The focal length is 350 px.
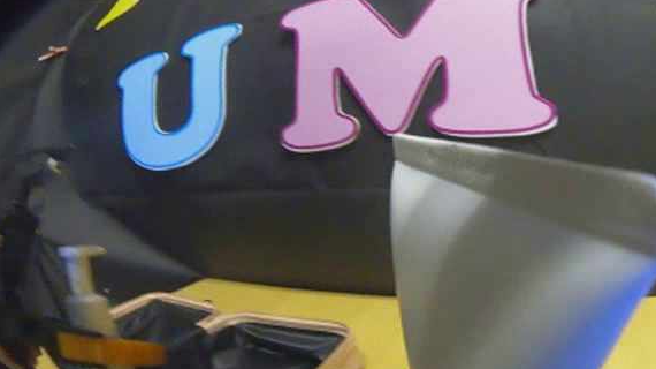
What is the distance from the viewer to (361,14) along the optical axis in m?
0.45

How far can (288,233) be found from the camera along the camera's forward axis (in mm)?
605

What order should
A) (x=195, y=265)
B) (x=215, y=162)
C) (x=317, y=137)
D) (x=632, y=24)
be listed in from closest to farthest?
(x=632, y=24), (x=317, y=137), (x=215, y=162), (x=195, y=265)

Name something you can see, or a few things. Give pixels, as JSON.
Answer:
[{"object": "squeeze tube", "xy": [510, 318]}]

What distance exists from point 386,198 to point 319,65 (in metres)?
0.25

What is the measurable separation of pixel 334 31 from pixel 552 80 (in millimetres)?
316

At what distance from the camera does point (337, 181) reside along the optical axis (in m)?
0.53

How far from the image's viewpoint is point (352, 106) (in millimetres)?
482

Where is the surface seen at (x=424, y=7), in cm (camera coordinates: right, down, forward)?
(9.2, -28.2, 40.5)

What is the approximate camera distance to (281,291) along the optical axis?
0.68 meters

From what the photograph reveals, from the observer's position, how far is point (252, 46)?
21.66 inches

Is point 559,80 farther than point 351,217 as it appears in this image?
No

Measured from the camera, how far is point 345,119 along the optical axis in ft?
1.61

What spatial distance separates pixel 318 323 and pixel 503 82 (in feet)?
1.33

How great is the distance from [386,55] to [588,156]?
1.017 ft

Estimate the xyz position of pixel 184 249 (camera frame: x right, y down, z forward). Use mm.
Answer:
(-380, 147, 793)

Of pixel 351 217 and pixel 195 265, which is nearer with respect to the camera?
pixel 351 217

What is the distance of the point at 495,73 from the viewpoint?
38.3 cm
